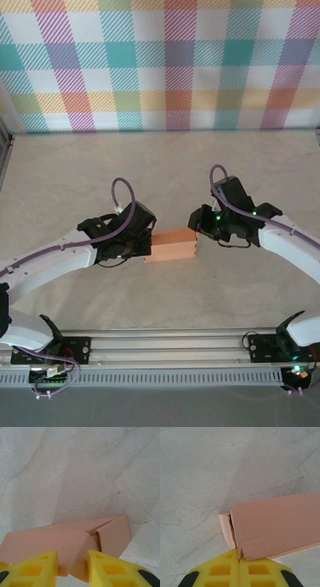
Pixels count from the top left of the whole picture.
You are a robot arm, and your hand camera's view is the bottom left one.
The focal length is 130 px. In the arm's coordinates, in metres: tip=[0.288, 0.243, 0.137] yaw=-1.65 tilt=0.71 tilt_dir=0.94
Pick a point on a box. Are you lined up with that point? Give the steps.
Box: pixel (41, 542)
Going straight down, the gripper lands at: (74, 555)
Error right in the image ≈ -0.053 m
Error up in the image ≈ -0.007 m, ignoring height (the point only appears above the landing spot because of the viewpoint)
Image right, in the arm's axes = (cos(yaw), sin(yaw)) = (cos(-1.65), sin(-1.65)) = (-0.079, -0.997)
Image up, in the arm's axes = (-sin(yaw), cos(yaw)) = (0.997, -0.079)
Move = error right × image right + error up × image up = -0.053 × (-0.079, -0.997) + (-0.007) × (0.997, -0.079) = (-0.003, 0.053) m
Target = tip + move = (0.288, 0.243) + (-0.003, 0.053) = (0.285, 0.296) m
Distance to move = √((-0.003)² + 0.053²) = 0.053 m
Lined up (within 0.02 m)? 0.053 ≥ 0.02, so no
